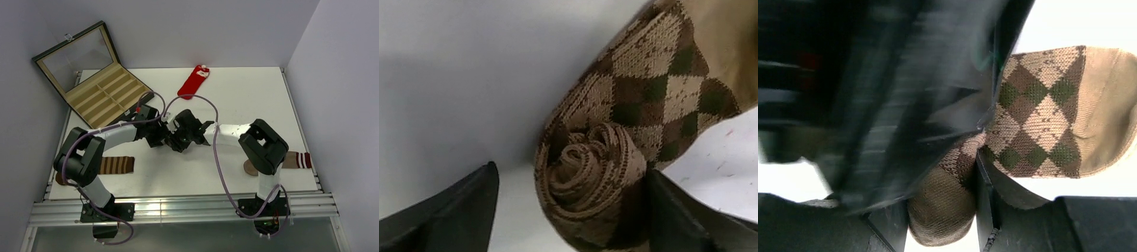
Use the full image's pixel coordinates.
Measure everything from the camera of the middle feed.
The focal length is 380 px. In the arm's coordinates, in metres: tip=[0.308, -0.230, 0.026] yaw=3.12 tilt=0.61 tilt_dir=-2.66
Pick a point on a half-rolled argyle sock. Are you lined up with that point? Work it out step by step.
Half-rolled argyle sock: at (664, 80)
Where the gripper would land if lowered straight down: (570, 175)
Offset right in the image ≈ 0.046 m
Offset up in the image ≈ 0.029 m
Image right, in the arm's axes = (cos(yaw), sin(yaw)) = (cos(3.12), sin(3.12)) = (-1.000, 0.022)
Image up, in the arm's axes = (-sin(yaw), cos(yaw)) = (-0.022, -1.000)
Move = offset right × image right + offset up × image up = 0.046 × (-1.000, 0.022) + 0.029 × (-0.022, -1.000) = (-0.047, -0.028) m
Target = tip + move = (0.308, -0.230) + (-0.047, -0.028) = (0.261, -0.258) m
Length of the move = √((-0.047)² + (-0.028)²) = 0.055 m
Lined up (within 0.02 m)? 0.055 ≥ 0.02, so no
